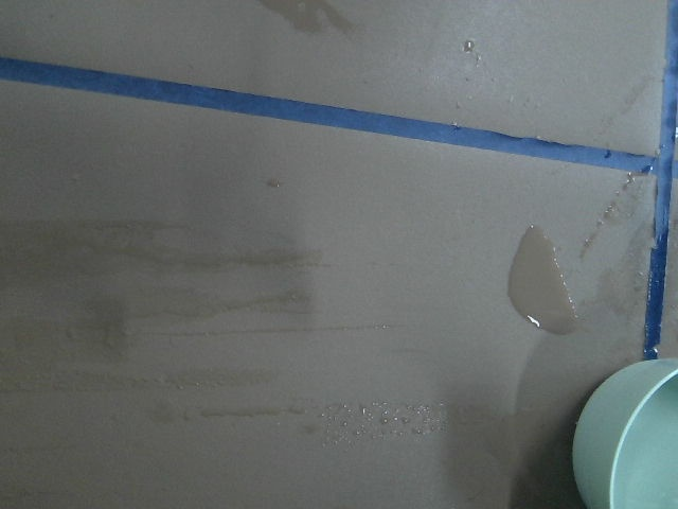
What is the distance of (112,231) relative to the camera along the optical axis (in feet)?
0.73

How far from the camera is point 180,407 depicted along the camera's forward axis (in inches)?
8.98

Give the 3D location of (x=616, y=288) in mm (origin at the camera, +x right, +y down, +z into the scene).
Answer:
(152, 17, 271)

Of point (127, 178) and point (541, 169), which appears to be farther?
point (541, 169)

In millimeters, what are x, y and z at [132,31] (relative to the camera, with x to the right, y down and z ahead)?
(-94, -103, 224)

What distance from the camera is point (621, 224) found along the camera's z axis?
0.891 feet

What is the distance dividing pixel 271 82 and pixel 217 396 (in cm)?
15.1

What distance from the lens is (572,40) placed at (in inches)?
10.49

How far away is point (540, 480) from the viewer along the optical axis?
26.2 cm

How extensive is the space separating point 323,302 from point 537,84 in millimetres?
162

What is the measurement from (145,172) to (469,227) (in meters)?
0.16

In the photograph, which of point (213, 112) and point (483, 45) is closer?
point (213, 112)

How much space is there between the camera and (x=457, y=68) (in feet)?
0.83

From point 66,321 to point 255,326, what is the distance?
0.08 m

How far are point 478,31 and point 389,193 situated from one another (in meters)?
0.10

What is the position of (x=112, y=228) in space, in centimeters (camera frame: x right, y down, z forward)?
(-10.3, -1.3, 22.3)

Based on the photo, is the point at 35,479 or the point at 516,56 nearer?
the point at 35,479

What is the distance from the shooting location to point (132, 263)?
225mm

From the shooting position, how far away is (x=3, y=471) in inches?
8.43

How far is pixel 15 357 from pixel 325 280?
0.465ft

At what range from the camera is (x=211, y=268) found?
0.758ft
